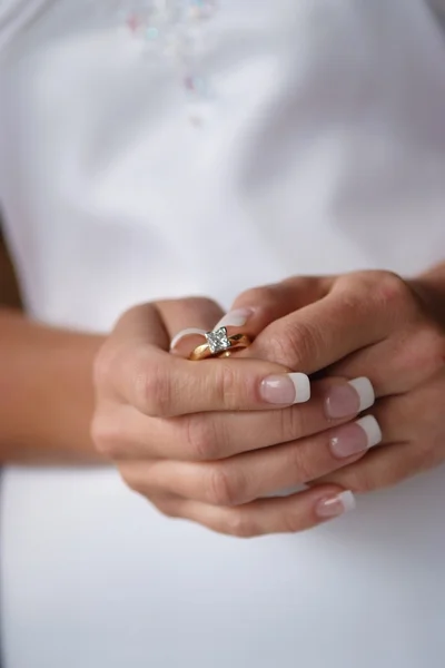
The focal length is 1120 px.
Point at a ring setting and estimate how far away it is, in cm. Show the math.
Position in the image: (219, 344)
Edges: (190, 354), (248, 336)
Size in pixels = sqrt((248 - 190)^2 + (354 - 336)^2) = 61 px
True size ≈ 1.8 cm
Distance = focal length * true size / size in pixels = 1120 * 1.8 / 61 = 33.0 cm
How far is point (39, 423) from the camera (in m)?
0.44
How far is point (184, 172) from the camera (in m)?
0.43
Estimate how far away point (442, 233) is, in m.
0.42
